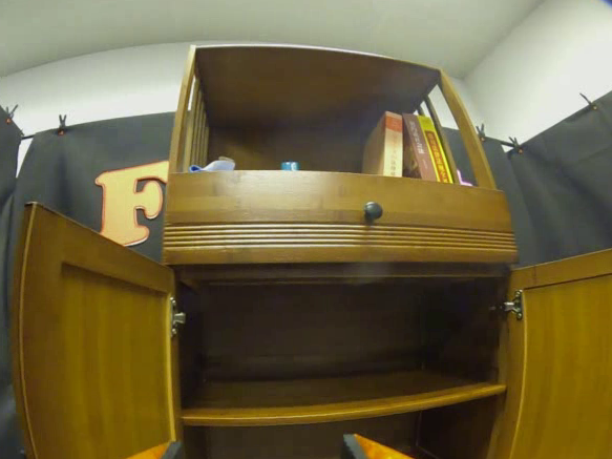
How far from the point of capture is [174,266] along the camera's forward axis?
1.264 feet

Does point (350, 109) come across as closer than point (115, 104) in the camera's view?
Yes

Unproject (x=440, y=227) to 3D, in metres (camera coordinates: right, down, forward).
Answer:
(0.185, -0.010, 0.439)

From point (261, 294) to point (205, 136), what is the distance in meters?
0.452

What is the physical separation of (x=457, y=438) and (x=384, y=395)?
0.244 metres

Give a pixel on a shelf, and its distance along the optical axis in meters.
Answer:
(322, 397), 0.473 meters

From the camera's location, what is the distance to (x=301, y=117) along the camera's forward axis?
0.842m

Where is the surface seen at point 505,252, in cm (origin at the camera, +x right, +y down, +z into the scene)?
(30.0, 2.3, 44.1)

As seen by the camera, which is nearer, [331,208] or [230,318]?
[331,208]

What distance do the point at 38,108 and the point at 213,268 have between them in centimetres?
147.2

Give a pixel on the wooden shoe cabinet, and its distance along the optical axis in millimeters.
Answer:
(337,223), 421 millimeters

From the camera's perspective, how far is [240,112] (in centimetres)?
81.8

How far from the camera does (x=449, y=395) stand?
0.411 meters

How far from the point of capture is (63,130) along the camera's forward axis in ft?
3.238

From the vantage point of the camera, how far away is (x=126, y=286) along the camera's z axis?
27.0 cm

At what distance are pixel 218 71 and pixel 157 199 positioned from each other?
1.617ft

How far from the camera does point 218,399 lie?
17.98 inches

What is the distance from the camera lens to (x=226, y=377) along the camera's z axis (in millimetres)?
629
